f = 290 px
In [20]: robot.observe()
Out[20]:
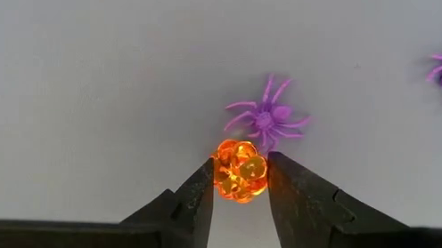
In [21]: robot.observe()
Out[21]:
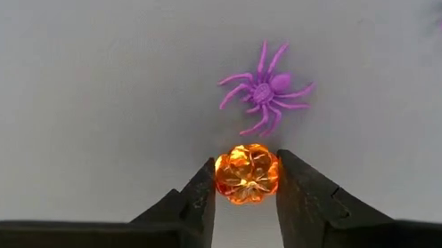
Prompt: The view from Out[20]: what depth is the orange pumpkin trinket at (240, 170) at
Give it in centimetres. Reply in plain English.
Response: That's 10.2 cm.

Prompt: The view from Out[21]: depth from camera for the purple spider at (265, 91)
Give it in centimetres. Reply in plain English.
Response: It's roughly 10.5 cm from the lens.

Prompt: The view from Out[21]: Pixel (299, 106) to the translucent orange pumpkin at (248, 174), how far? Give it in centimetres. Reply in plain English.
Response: Around 3.2 cm, point to point.

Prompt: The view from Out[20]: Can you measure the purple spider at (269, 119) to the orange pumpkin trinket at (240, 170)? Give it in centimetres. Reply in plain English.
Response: Best guess: 2.8 cm.

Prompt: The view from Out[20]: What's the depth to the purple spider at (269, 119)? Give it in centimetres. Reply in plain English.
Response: 11.9 cm.

